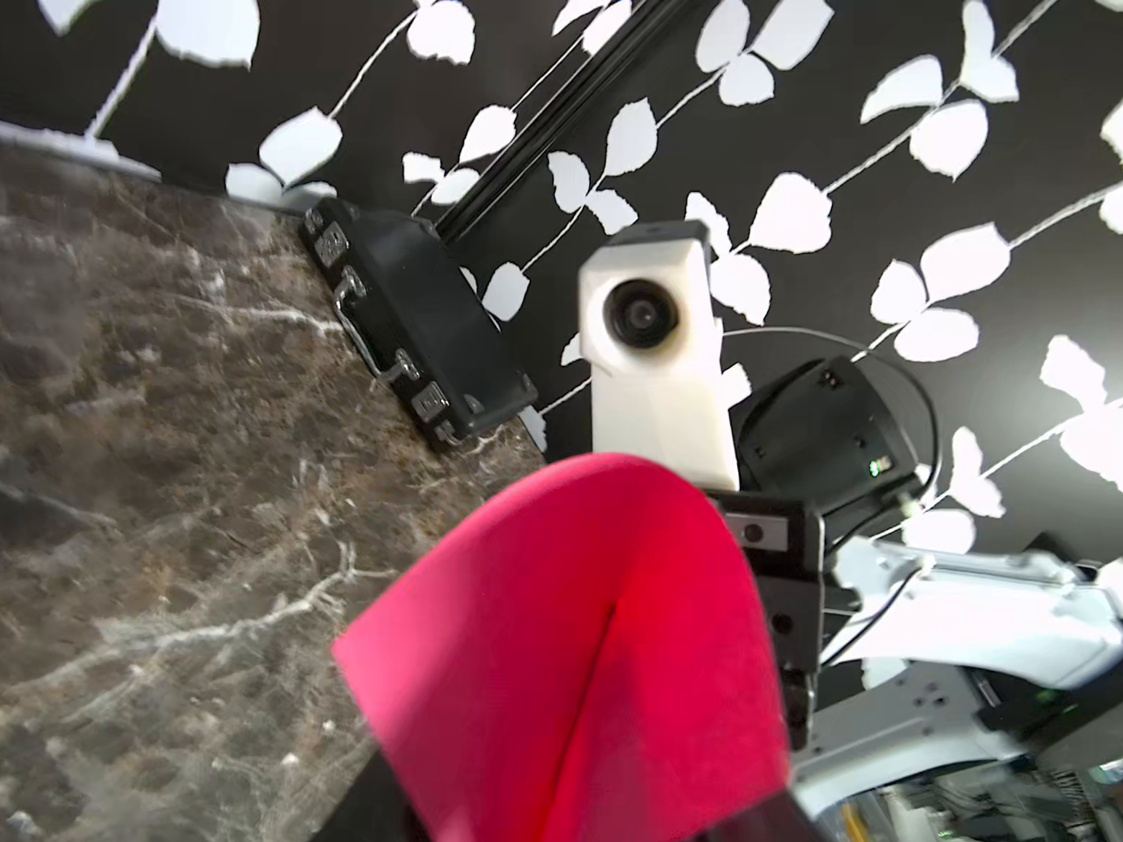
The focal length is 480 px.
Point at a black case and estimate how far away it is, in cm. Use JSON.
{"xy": [407, 307], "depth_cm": 53.7}
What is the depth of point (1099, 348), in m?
0.560
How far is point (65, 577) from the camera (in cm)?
25.3
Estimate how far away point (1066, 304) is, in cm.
56.5
